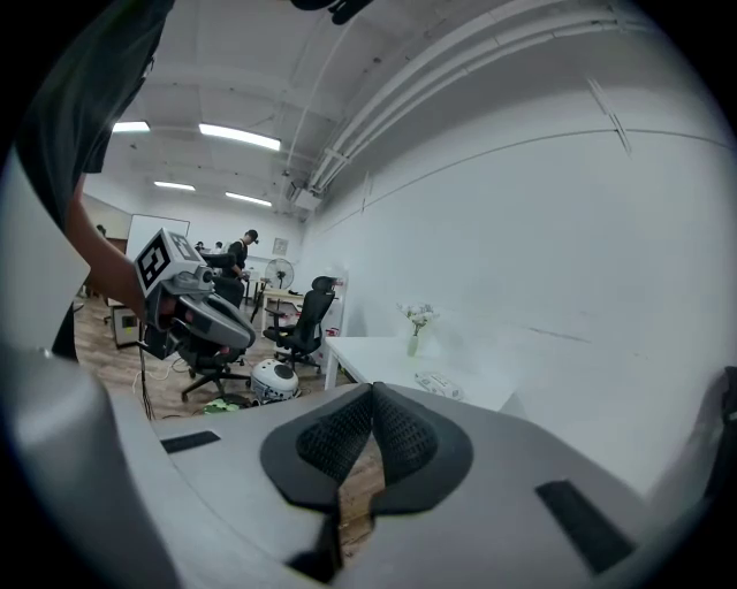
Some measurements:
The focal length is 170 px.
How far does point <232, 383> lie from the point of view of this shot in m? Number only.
1.50
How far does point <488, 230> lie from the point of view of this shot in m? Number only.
0.96
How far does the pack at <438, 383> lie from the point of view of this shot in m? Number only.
0.66
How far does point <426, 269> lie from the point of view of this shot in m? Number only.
1.36
